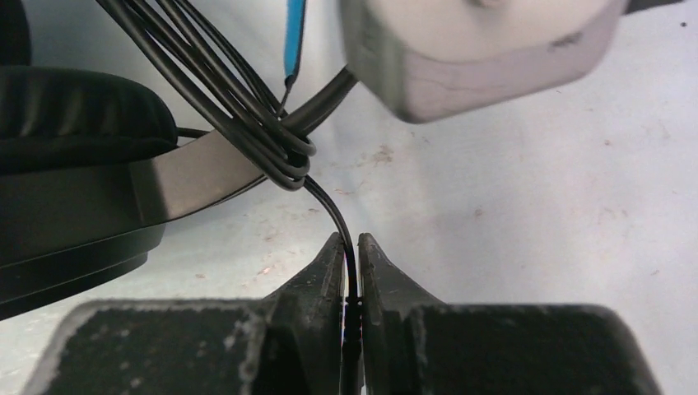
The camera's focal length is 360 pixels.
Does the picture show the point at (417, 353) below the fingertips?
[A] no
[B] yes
B
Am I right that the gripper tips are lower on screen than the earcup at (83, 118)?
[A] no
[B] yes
B
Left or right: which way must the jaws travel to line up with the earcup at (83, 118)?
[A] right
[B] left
B
